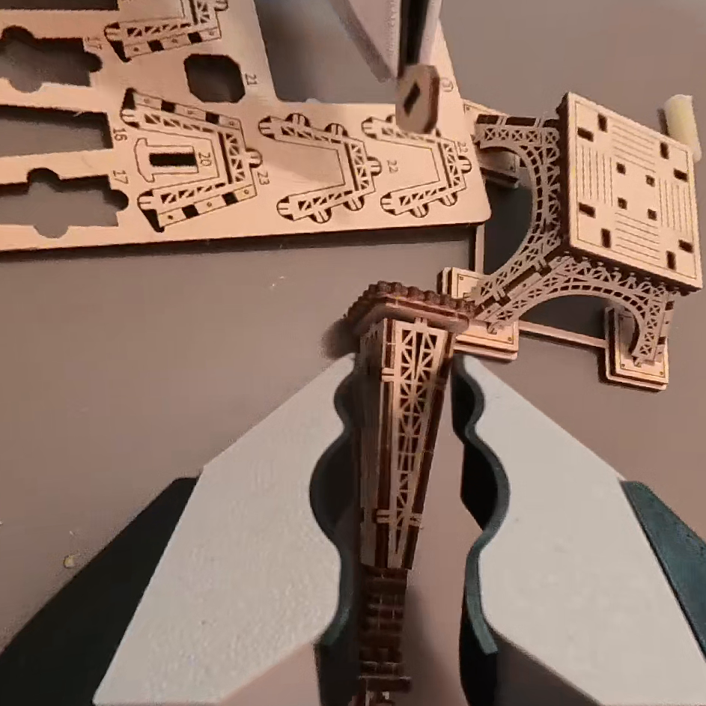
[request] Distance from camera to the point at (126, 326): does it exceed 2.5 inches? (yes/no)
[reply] yes
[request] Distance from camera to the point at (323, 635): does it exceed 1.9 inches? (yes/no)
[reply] yes
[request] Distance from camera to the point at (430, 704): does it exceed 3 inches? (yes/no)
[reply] yes
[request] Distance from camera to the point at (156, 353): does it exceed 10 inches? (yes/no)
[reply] no
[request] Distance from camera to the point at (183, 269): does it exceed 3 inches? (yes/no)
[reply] yes
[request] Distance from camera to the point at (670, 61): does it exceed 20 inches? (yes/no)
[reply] no
